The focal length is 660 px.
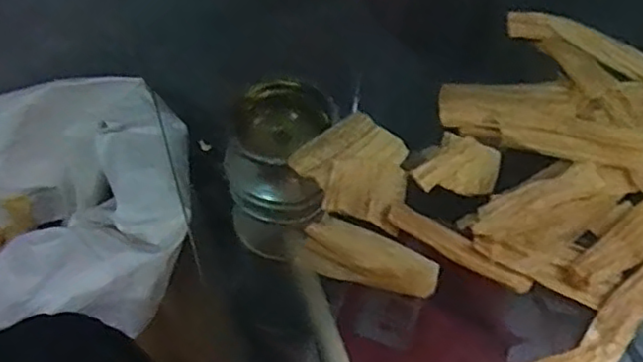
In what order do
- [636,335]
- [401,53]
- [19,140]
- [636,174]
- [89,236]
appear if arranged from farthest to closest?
1. [401,53]
2. [19,140]
3. [89,236]
4. [636,174]
5. [636,335]

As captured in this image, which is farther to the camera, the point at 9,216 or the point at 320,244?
the point at 9,216

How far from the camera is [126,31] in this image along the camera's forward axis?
0.58 m

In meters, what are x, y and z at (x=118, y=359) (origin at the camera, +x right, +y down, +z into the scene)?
(-0.145, 0.127, 0.461)

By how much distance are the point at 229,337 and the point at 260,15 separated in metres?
0.29

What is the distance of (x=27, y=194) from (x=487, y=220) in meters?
0.40

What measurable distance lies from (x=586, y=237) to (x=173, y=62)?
1.325 ft

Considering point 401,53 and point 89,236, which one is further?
point 401,53

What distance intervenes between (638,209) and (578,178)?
34mm

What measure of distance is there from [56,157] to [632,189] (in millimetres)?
456

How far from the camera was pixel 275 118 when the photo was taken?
456 mm

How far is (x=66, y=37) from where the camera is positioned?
1.826 ft

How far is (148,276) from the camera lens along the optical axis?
46.4cm

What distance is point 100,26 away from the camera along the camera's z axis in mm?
566

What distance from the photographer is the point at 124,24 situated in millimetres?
573

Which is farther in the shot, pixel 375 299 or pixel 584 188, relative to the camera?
pixel 375 299

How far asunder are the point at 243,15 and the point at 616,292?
394mm

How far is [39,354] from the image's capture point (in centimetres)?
40.9

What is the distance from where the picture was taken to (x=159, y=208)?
0.49 metres

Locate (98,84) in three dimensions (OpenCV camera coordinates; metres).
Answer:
(-0.194, -0.084, 0.561)

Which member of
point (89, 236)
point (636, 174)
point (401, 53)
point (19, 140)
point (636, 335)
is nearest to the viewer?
point (636, 335)

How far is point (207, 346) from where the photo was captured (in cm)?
58.9

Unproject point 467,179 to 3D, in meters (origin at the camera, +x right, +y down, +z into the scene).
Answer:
(0.084, -0.001, 0.396)
